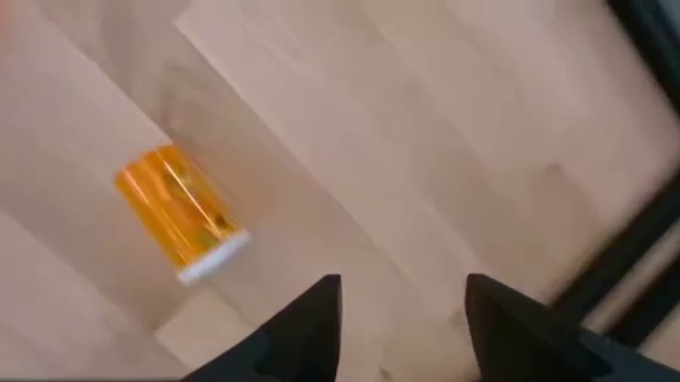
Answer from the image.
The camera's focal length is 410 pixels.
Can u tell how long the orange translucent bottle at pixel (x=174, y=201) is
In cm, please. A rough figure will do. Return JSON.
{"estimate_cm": 7}
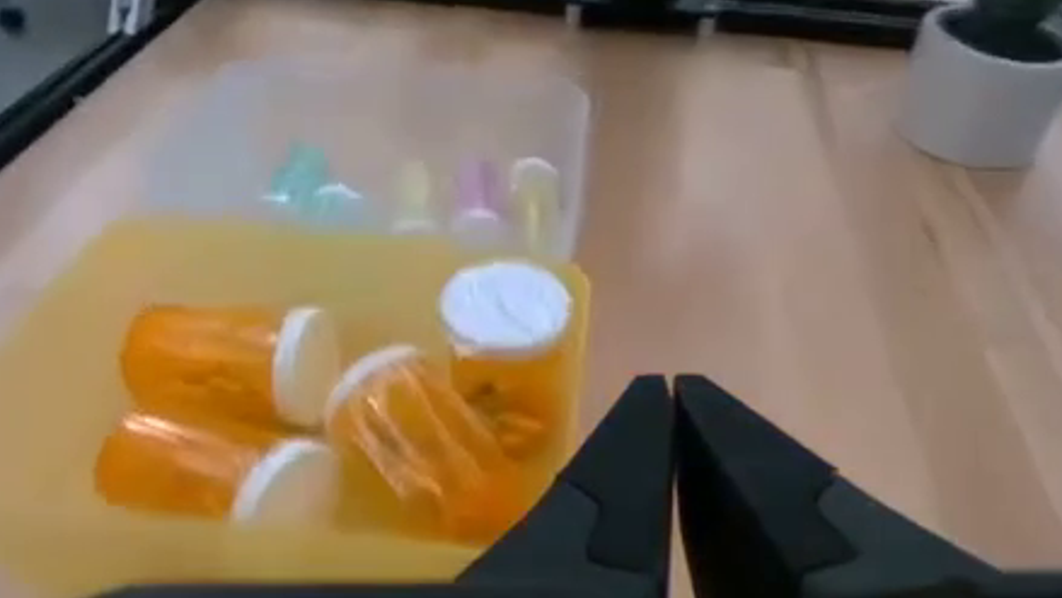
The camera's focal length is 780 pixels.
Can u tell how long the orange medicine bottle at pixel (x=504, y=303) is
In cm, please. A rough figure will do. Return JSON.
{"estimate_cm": 7}
